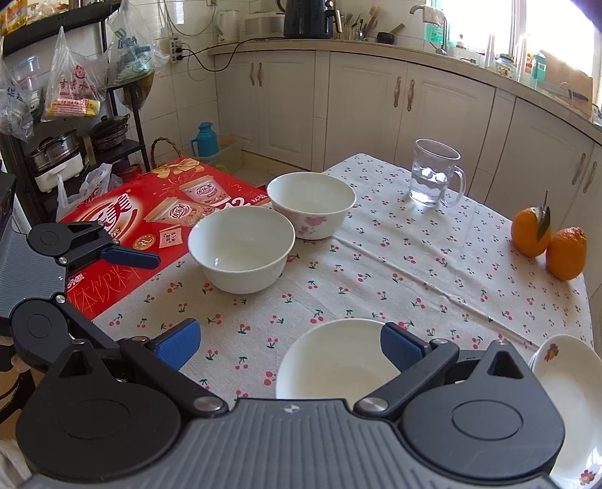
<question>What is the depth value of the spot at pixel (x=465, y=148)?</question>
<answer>36.0in</answer>
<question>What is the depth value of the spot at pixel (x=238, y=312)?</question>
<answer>10.7in</answer>
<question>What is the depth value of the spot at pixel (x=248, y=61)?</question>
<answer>51.4in</answer>
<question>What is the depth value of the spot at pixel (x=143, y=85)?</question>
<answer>36.0in</answer>
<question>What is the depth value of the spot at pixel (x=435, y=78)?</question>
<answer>32.6in</answer>
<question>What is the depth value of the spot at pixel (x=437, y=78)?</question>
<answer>32.4in</answer>
